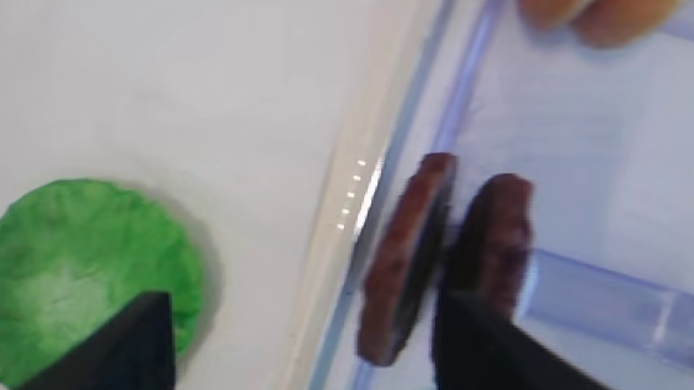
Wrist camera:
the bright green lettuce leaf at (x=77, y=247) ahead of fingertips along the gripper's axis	7.0 inches
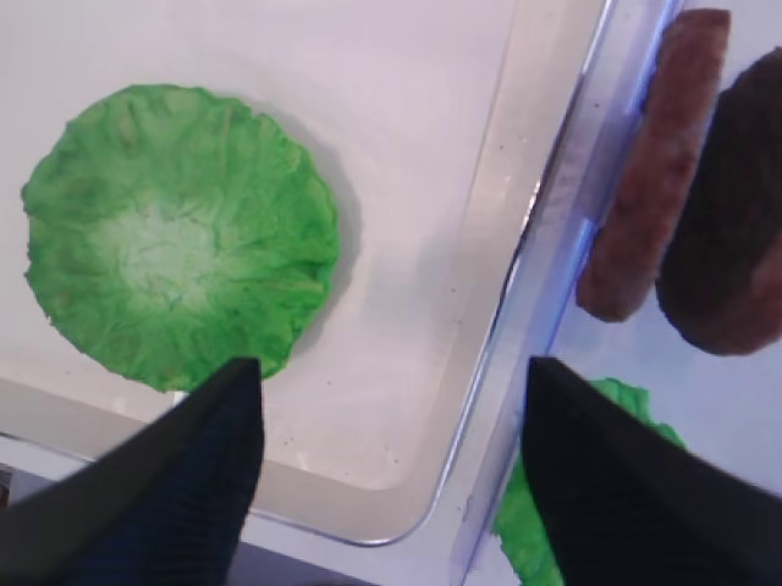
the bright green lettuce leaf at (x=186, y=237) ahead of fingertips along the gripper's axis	4.5 inches
